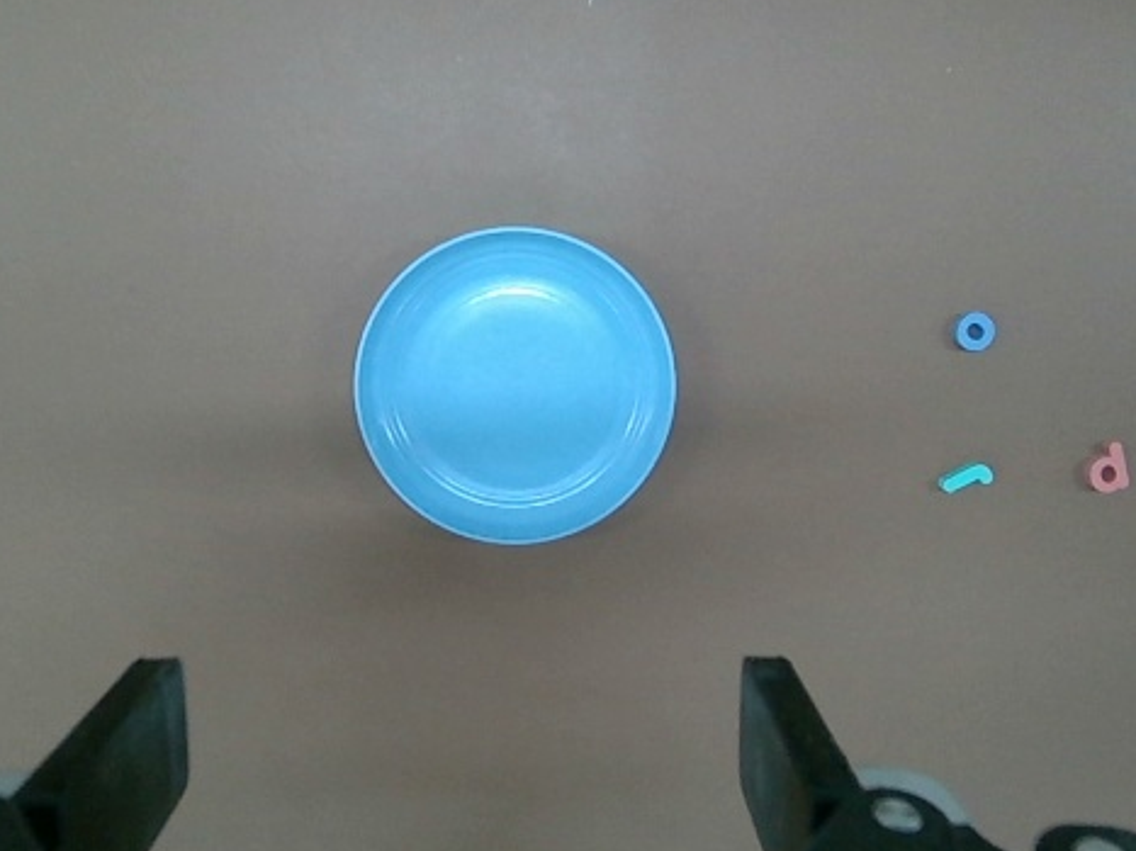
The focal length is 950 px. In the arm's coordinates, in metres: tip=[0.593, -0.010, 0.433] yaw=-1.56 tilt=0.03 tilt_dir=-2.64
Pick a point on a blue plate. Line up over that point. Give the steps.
Blue plate: pixel (514, 361)
Going straight down, the gripper lands at: (498, 339)
Gap right in the picture ≈ 0.009 m
Gap up in the picture ≈ -0.014 m
Picture right, in the arm's axes = (cos(yaw), sin(yaw)) = (cos(-1.56), sin(-1.56)) = (0.011, -1.000)
Picture up, in the arm's axes = (-sin(yaw), cos(yaw)) = (1.000, 0.011)
Move = gap right × picture right + gap up × picture up = 0.009 × (0.011, -1.000) + (-0.014) × (1.000, 0.011) = (-0.014, -0.009) m
Target = tip + move = (0.593, -0.010) + (-0.014, -0.009) = (0.579, -0.019) m
Distance to move = √((-0.014)² + (-0.009)²) = 0.017 m
Lined up before moving (within 0.02 m)? 0.017 < 0.02, so yes
